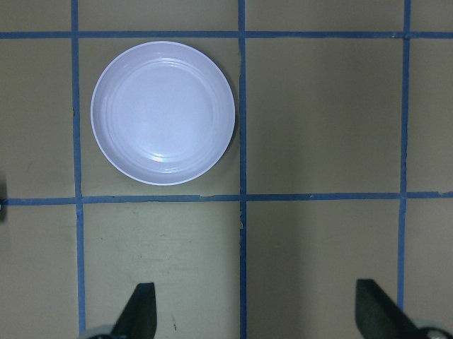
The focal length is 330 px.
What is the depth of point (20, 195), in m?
0.48
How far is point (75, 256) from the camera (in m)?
0.49
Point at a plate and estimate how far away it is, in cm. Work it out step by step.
Location: (163, 102)
Edges: (90, 113), (234, 113)
Size in the image = 234 − 90 = 144 px
True size ≈ 20.1 cm
Distance from the camera = focal length × true size ÷ size in the image = 330 × 20.1 ÷ 144 = 46.1 cm
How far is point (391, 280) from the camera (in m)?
0.50
